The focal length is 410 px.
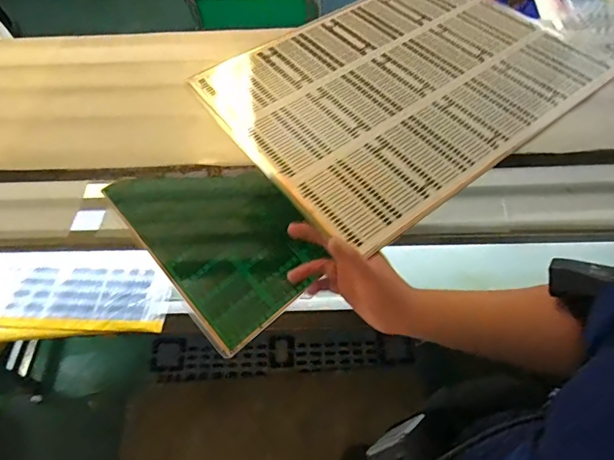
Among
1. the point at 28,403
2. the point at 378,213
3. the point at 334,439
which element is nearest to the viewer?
the point at 378,213

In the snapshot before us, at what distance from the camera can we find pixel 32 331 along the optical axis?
0.972 meters

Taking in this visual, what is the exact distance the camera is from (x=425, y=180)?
510 mm

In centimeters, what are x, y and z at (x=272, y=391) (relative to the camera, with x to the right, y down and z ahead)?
(-12.3, 57.9, 150.8)

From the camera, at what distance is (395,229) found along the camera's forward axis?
1.560ft

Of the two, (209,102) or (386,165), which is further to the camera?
(209,102)

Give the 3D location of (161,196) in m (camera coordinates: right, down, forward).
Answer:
(-0.349, -0.082, 0.997)

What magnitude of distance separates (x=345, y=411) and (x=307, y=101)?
1.133 m

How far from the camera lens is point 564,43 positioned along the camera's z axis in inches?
25.60

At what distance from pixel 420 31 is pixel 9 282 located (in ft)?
3.737

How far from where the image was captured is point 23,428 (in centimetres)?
165.1

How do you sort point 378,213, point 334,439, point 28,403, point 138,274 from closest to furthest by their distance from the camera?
point 378,213 < point 138,274 < point 334,439 < point 28,403

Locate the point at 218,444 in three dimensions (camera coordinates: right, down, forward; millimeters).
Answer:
(-301, 737, 1449)

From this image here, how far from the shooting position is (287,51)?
0.665 metres

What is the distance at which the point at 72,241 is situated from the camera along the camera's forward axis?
2.425 feet

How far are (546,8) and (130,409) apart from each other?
1.963 metres

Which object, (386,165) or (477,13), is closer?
(386,165)

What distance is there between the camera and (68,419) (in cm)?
166.7

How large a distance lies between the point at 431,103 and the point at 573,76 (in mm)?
224

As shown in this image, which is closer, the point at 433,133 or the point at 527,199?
the point at 433,133

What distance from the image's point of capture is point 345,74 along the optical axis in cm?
62.7

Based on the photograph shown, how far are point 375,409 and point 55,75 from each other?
1.275 meters

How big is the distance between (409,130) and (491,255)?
82.8cm
